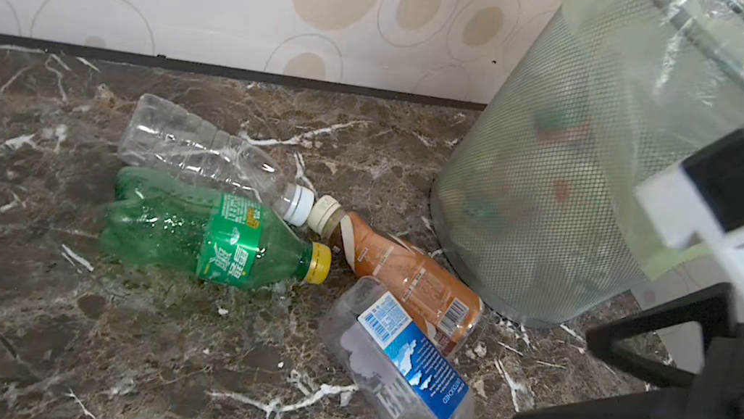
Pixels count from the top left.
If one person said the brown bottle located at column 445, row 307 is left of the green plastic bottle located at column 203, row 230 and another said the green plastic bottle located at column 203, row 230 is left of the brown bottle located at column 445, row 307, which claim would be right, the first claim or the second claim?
The second claim
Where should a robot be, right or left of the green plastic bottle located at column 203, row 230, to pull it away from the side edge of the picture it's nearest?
Right
